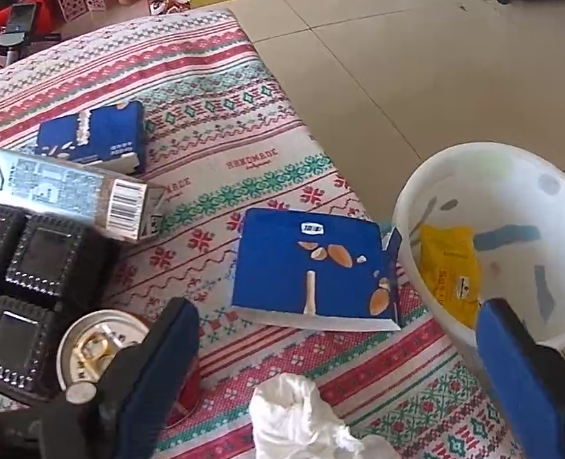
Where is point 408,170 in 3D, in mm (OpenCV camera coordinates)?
(214, -99, 703)

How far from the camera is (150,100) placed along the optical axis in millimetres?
339

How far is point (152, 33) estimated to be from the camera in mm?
389

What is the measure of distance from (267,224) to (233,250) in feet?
0.099

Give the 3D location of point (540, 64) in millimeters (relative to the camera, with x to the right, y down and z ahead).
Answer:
(648, -414, 883)

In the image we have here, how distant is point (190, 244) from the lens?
0.897 ft

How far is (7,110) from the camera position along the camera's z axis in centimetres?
34.0

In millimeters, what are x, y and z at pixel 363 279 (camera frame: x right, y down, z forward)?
(46, 29, 243)

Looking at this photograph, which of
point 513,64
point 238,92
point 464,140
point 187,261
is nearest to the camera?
point 187,261

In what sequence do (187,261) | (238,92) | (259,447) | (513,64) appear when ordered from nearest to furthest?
(259,447), (187,261), (238,92), (513,64)

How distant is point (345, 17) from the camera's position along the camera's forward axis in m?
0.944

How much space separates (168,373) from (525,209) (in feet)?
1.226

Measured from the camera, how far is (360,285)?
0.241 meters

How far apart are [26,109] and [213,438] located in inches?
12.80

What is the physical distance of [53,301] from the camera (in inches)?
7.94

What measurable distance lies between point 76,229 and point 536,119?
89.4 centimetres

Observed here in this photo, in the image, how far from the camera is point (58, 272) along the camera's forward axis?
207mm

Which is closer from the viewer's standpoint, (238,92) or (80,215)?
(80,215)

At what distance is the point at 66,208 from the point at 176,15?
284 millimetres

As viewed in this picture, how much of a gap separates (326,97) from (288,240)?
603 millimetres

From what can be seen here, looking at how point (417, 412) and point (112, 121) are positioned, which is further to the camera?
point (112, 121)

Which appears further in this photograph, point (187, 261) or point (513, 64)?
point (513, 64)

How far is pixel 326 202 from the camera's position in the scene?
0.297 metres
